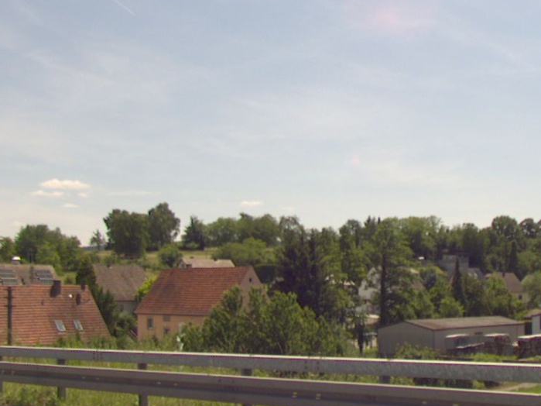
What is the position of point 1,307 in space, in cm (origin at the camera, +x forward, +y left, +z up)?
(7424, 2537, -970)

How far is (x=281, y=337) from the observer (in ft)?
174

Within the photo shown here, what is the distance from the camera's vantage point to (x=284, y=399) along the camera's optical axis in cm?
819

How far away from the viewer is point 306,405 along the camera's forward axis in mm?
8002

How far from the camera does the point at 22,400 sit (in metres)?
12.1

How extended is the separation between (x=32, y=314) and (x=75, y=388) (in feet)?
225

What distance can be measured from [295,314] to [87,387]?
46041 millimetres

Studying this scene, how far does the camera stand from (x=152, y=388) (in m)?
9.71

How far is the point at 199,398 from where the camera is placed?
9.10 meters

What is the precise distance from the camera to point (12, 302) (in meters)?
75.6

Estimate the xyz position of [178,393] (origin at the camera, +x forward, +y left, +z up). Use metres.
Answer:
(9.39, 1.13, -2.27)

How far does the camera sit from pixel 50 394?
12.3 m

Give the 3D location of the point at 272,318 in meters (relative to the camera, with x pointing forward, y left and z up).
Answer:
(55.23, -0.20, -8.07)

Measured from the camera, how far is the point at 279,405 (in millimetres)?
8193
